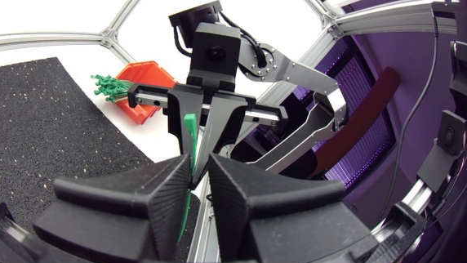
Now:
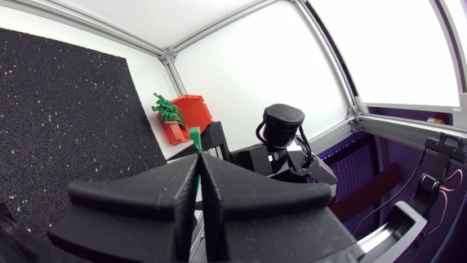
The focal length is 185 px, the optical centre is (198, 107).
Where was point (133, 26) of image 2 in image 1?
[56, 23]
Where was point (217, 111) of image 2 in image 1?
[180, 70]
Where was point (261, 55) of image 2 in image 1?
out of view
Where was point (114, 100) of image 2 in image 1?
[50, 102]
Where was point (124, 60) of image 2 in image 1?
[55, 58]
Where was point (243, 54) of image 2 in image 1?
[184, 1]
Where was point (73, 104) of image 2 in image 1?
[4, 125]
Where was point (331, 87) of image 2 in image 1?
[294, 0]
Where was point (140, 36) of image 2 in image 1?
[68, 30]
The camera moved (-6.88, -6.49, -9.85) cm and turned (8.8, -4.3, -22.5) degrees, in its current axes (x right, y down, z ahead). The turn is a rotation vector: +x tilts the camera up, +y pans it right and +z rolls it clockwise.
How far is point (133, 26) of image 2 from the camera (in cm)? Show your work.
In image 1: (56, 23)
Lens distortion: too large to triangulate
Estimated depth ≈ 62.3 cm
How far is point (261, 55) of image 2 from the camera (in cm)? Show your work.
In image 1: out of view, so can't triangulate
Estimated depth ≈ 81.9 cm
